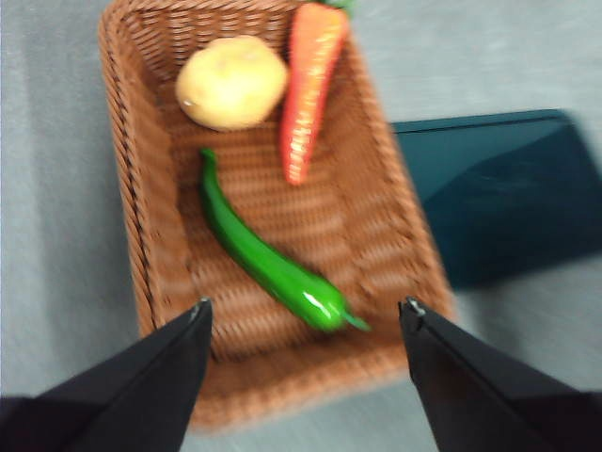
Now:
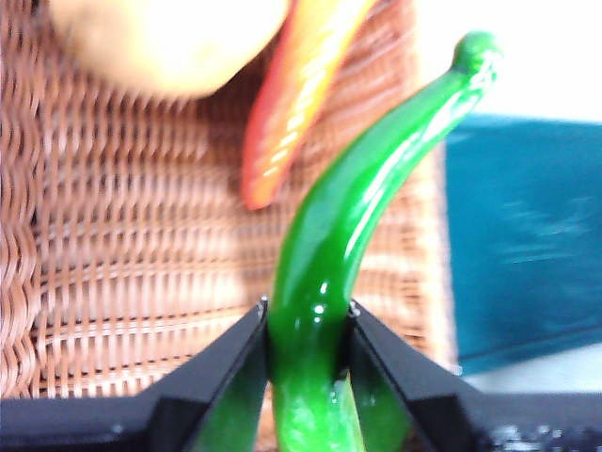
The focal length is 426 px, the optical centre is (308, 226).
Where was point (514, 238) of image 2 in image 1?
[475, 189]
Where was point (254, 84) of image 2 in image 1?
[283, 121]
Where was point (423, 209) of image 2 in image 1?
[392, 160]
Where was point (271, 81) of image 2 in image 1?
[293, 112]
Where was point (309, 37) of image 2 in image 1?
[308, 83]
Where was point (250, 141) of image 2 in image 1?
[287, 147]
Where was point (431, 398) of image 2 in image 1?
on the gripper
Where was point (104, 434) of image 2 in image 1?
on the gripper
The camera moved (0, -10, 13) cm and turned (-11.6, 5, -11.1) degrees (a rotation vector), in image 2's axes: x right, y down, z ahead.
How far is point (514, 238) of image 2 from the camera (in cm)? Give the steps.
Same point in image 1: (475, 189)
Lens distortion: small
With the camera's turn undone = (475, 189) rotated by (11.6, -5, 11.1) degrees = (450, 132)
Parallax in y = 132 - 238 = -106 px
Pixels from centre = 132 - 226 = -94 px
Depth = (focal length × move down - pixels from centre × move ahead) / parallax = (426 × (-10) - (-94) × 13) / (-106) = (-4260 - (-1222)) / (-106) = -3038 / (-106) = 28.7 cm
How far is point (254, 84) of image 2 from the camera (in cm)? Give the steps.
Same point in image 1: (283, 121)
Lens distortion: small
With the camera's turn undone = (283, 121) rotated by (11.6, -5, 11.1) degrees = (274, 16)
Parallax in y = 16 - 84 = -68 px
Pixels from centre = 16 - 226 = -210 px
Depth = (focal length × move down - pixels from centre × move ahead) / parallax = (426 × (-10) - (-210) × 13) / (-68) = (-4260 - (-2730)) / (-68) = -1530 / (-68) = 22.5 cm
